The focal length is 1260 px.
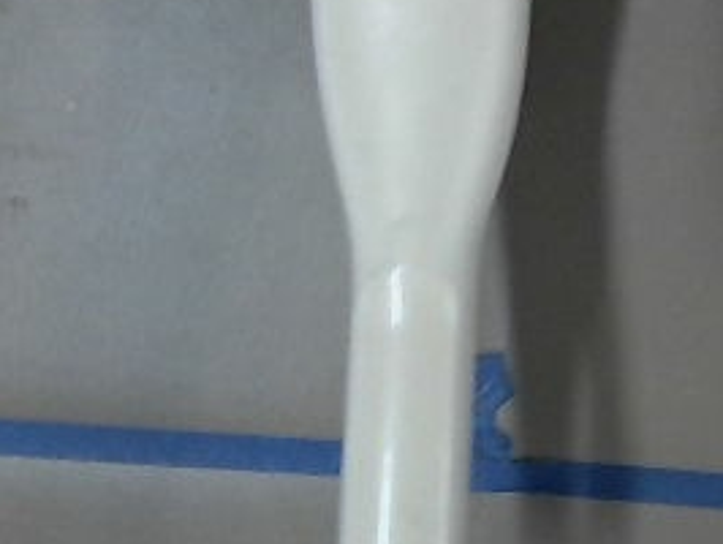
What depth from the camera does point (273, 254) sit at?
31.3cm

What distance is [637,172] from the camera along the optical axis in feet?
0.96

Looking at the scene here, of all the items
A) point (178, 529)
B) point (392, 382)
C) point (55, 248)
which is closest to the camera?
point (392, 382)

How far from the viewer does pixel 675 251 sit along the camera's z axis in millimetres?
298

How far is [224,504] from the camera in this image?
0.34 metres

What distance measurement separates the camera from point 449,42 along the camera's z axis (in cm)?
23.3

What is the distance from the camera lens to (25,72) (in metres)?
0.31

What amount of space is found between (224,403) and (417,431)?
3.77 inches

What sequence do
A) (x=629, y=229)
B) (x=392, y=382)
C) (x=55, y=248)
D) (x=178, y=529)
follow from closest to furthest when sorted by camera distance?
(x=392, y=382)
(x=629, y=229)
(x=55, y=248)
(x=178, y=529)

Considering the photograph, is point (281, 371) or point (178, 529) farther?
point (178, 529)

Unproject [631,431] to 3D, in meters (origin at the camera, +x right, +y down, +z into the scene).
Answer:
(0.068, 0.040, 0.317)

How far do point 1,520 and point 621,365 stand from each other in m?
0.17

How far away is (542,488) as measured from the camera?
1.072ft

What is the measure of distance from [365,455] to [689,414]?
103mm

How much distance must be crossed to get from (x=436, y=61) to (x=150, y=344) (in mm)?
127

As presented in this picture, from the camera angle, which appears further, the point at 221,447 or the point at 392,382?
the point at 221,447

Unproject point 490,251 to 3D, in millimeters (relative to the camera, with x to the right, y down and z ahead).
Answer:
(31, -5, 305)

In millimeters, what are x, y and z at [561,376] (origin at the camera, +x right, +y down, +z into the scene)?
(50, 26, 314)

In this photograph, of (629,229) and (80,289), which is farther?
(80,289)

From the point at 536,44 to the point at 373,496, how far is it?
4.23 inches

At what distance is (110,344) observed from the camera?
330 millimetres

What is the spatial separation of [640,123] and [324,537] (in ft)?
0.45

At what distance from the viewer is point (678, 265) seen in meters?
0.30
